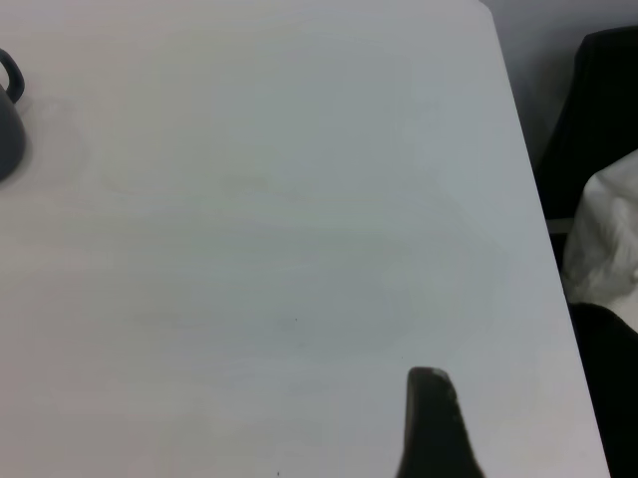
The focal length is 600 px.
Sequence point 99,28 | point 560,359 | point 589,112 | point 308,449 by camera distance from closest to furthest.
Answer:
1. point 308,449
2. point 560,359
3. point 99,28
4. point 589,112

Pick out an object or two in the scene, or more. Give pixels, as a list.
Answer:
- grey cup (6, 134)

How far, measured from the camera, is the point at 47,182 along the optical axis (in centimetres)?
54.8

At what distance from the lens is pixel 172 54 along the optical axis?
0.64 meters

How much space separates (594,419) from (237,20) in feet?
1.75

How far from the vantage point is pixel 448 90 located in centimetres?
65.8

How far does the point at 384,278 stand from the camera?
533mm

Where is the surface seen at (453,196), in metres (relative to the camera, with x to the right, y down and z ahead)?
(0.135, -0.046, 0.586)

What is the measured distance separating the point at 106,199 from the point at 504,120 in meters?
0.41

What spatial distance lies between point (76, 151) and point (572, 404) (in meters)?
0.49

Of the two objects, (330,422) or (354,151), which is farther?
(354,151)

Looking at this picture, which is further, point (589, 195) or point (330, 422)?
point (589, 195)

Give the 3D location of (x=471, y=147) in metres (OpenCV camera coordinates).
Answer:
(0.160, -0.098, 0.619)

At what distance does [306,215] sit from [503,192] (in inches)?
7.75

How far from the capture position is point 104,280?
50.6cm

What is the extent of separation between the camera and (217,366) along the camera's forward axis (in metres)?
0.48

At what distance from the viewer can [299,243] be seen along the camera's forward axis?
542 mm

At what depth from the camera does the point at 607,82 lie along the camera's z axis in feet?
2.60
